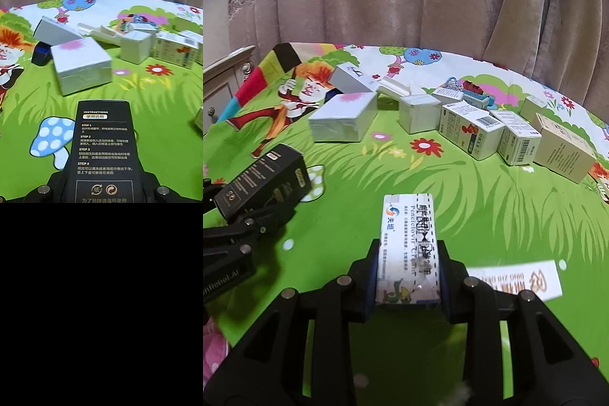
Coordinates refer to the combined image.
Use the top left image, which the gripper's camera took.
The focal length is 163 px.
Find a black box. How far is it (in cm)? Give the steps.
Location: (103, 158)
Edges: (66, 165), (138, 157)
Apparent span = √((138 - 66)² + (165 - 157)²) = 72 px
Actual span ≈ 4.0 cm
Depth = focal length × actual span / apparent span = 163 × 4.0 / 72 = 9.1 cm
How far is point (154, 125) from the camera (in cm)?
15.9
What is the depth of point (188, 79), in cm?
21.2
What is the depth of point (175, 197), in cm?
7.0
